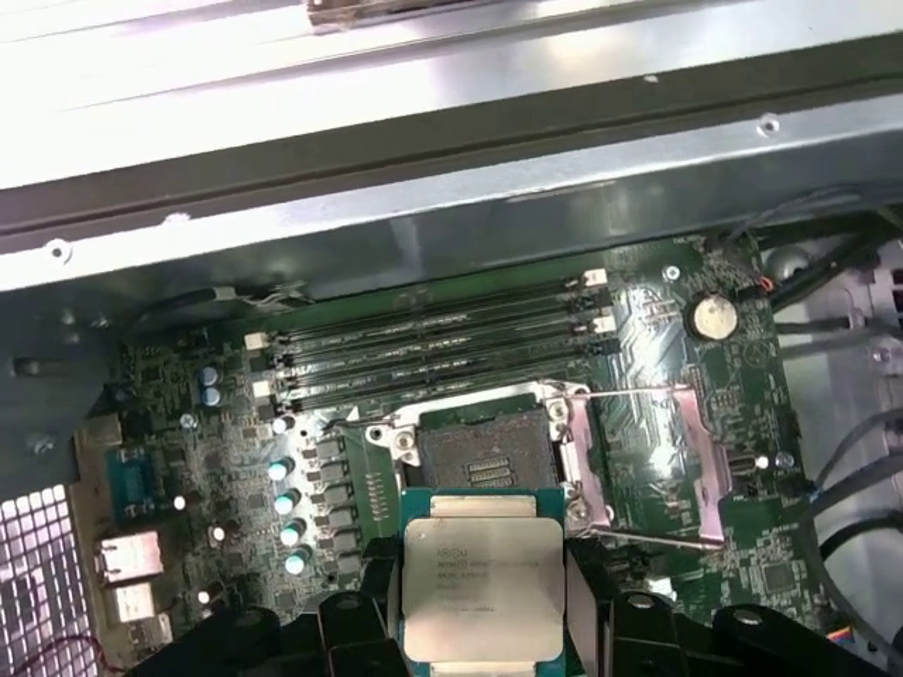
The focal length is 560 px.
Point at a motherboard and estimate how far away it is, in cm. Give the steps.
Position in the image: (615, 374)
Opposite edges: (113, 514), (794, 426)
Apparent size = sqrt((794 - 113)**2 + (514 - 426)**2) = 687 px
True size ~ 30.6 cm
Distance = focal length * true size / apparent size = 560 * 30.6 / 687 = 24.9 cm
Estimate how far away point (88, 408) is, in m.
0.20
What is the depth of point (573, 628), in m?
0.13
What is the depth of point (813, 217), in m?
0.28
